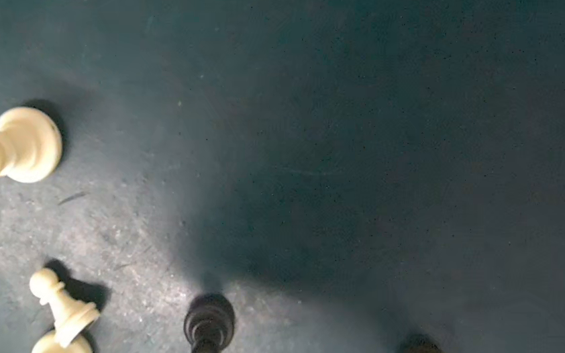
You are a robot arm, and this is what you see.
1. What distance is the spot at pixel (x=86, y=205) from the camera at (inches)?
5.3 inches
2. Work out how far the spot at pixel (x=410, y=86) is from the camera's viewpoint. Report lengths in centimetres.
13.9 centimetres
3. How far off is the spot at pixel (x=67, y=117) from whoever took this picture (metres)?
0.129 metres
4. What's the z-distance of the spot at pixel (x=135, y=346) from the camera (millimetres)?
143 millimetres
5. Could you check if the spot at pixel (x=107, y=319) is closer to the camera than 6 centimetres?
no
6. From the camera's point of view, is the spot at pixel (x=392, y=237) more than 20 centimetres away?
no
